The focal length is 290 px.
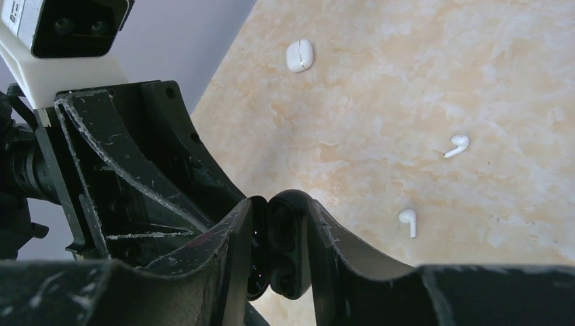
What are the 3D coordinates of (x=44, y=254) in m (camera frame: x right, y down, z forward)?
(-0.491, 0.180, 0.584)

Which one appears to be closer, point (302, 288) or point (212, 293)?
point (212, 293)

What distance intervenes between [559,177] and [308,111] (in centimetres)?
30.8

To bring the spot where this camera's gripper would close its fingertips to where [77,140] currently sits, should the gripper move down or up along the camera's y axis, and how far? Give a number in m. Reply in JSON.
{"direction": "up", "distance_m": 0.033}

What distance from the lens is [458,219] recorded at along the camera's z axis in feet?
1.04

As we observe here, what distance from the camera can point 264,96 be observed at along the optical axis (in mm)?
514

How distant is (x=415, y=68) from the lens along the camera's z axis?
388 mm

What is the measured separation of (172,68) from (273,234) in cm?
55.4

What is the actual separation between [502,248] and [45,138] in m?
0.38

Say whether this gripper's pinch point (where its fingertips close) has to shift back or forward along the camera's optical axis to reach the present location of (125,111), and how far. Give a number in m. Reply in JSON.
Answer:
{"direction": "forward", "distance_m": 0.021}

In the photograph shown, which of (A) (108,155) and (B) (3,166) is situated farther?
(B) (3,166)

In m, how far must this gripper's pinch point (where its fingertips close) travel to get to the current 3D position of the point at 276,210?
0.007

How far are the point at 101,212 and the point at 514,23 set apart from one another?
453mm

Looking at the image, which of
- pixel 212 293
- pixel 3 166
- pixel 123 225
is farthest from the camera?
pixel 3 166

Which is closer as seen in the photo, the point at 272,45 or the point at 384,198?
the point at 384,198

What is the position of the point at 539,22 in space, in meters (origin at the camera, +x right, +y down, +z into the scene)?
(0.285, -0.161, 0.328)

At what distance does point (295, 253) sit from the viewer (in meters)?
0.15

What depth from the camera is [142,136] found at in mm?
179

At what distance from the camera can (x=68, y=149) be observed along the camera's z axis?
153 millimetres

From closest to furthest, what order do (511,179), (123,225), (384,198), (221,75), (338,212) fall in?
1. (123,225)
2. (511,179)
3. (384,198)
4. (338,212)
5. (221,75)

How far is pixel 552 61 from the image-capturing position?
1.024 ft

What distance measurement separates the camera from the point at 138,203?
16.0 cm

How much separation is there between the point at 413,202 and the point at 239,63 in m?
0.41

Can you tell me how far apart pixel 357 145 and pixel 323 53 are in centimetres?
17.4

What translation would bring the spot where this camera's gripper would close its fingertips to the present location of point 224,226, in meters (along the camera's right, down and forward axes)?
(-0.019, 0.001, -0.045)

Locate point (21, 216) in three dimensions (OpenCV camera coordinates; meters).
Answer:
(-0.193, 0.038, 0.210)

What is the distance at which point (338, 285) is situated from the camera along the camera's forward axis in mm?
70
